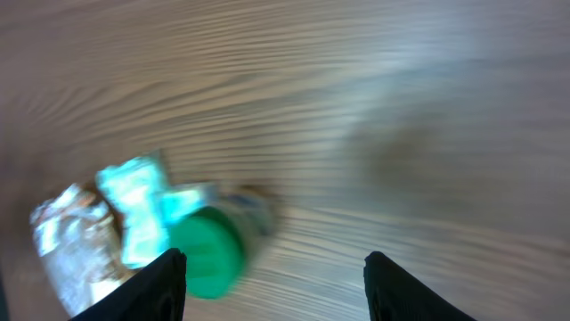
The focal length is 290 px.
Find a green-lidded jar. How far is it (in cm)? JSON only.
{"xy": [218, 235], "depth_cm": 20.0}
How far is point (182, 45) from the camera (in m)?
0.282
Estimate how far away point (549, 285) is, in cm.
20.1
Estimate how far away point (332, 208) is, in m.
0.252
